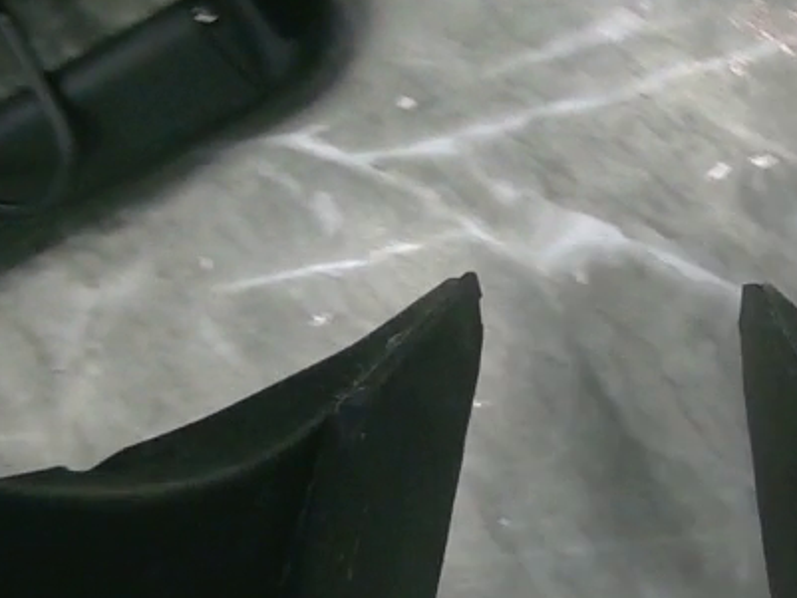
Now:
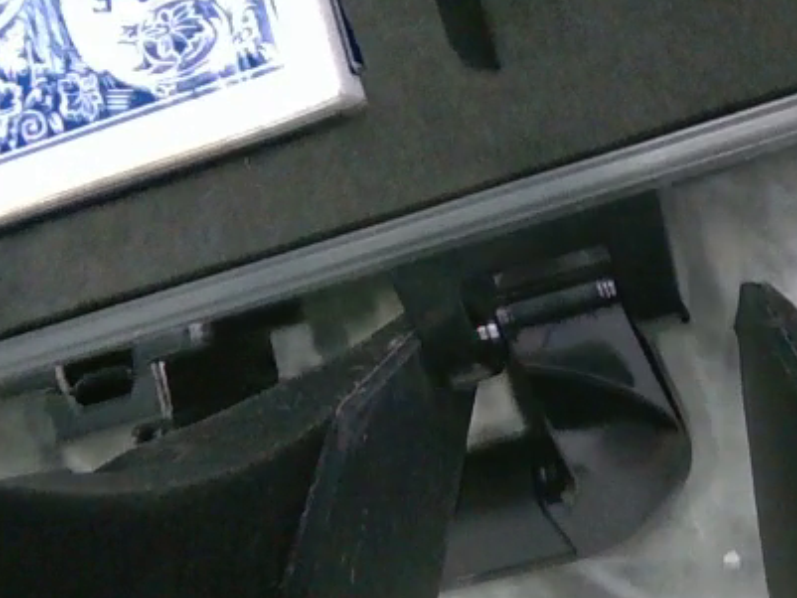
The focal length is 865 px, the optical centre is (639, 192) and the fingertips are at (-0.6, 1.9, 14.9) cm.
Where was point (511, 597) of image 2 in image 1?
[235, 179]
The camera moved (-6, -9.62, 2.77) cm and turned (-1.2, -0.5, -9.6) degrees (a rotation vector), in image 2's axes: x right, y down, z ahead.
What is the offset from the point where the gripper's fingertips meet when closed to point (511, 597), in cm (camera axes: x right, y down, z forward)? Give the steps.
In image 1: (235, 179)
Lens distortion: small
Corrected for the turn = (235, 179) rotated by (1.2, 0.5, 9.6) degrees = (253, 95)
Shift in y = 95 − 597 = -502 px
Pixels from centre = 95 − 192 = -97 px
Depth = (focal length × move down − pixels from centre × move ahead) ÷ shift = (865 × (-9.62) − (-97) × 2.77) ÷ (-502) = (-8321.3 − (-268.69)) ÷ (-502) = -8052.61 ÷ (-502) = 16.0 cm
Right of the camera = (x − centre x) × depth ÷ focal length = (511 − 639) × 16.0 ÷ 865 = -2.4 cm
Down from the camera = (y − centre y) × depth ÷ focal length = (597 − 192) × 16.0 ÷ 865 = 7.5 cm
Offset = (right, down, depth) − fingertips = (-2.4, 7.5, 16.0) − (-0.6, 1.9, 14.9) = (-1.8, 5.6, 1.1) cm
Would closing now pinch that exact spot? no
